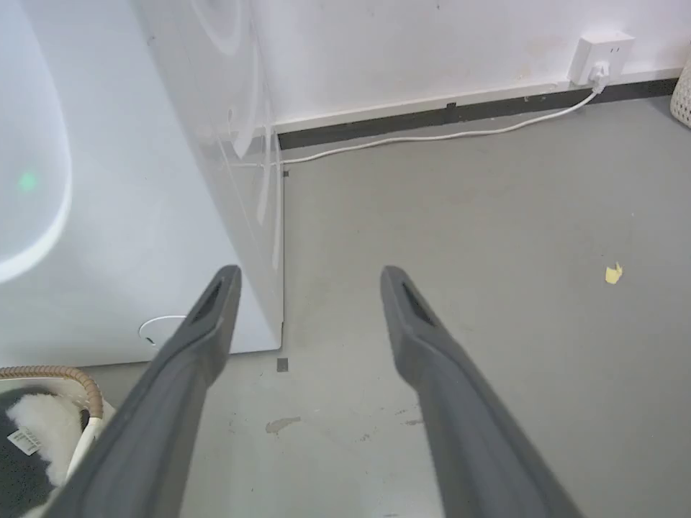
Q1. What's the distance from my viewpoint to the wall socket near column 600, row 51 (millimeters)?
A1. About 744 mm.

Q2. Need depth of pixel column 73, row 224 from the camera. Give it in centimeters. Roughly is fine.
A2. About 27 cm.

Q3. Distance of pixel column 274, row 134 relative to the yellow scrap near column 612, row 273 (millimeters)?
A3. About 649 mm.

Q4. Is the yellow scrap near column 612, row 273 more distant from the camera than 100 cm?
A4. No.

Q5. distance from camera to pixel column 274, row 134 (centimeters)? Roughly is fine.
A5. About 74 cm.

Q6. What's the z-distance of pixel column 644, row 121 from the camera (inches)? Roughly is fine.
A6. About 32 in.

